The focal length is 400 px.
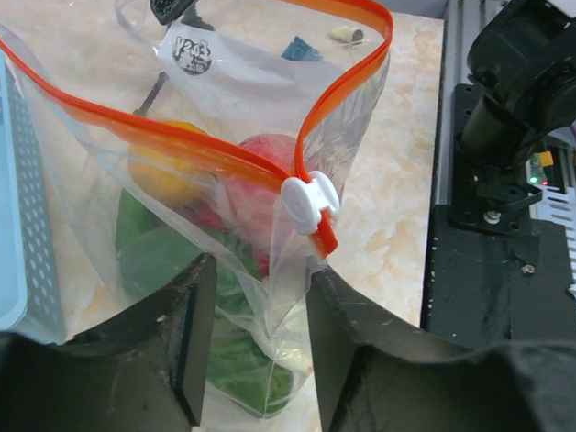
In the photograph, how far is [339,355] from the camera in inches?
3.29

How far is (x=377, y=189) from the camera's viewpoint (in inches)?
15.53

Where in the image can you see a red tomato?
[257, 192]

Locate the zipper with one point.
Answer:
[165,137]

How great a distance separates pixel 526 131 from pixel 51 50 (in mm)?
549

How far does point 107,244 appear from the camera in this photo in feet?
1.106

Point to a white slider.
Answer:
(310, 204)

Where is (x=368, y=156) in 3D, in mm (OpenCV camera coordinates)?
(82, -62, 417)

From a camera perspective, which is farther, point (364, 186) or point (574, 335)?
point (364, 186)

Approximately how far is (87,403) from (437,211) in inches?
14.71

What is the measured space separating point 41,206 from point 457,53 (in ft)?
1.674

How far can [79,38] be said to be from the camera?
1.667ft

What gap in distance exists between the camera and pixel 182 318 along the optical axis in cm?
9.1

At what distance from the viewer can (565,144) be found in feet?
1.431

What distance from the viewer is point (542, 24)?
0.293m

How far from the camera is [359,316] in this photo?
0.094 meters

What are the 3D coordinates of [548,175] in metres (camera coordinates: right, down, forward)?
(0.260, -0.040, 0.414)

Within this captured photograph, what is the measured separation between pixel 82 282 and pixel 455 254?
12.68 inches

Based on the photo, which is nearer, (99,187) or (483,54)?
(483,54)

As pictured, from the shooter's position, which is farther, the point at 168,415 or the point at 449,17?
the point at 449,17
